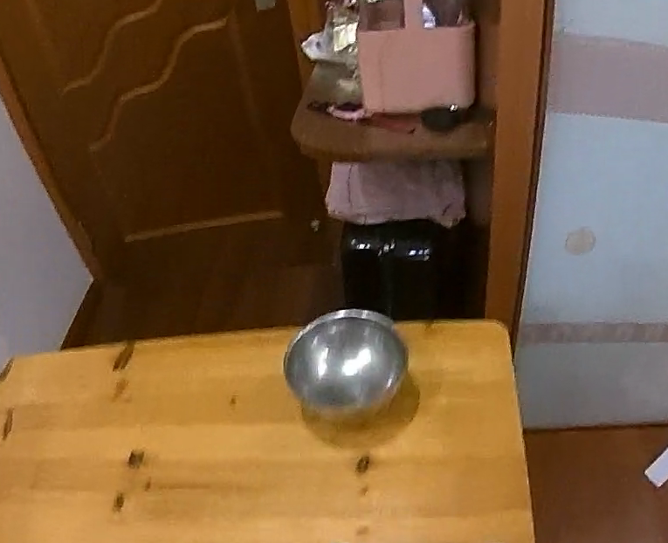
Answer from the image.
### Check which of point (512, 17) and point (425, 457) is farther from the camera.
Point (512, 17)

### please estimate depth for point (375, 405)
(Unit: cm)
~42.2 centimeters

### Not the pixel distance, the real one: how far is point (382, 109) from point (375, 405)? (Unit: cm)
~54.6 centimeters

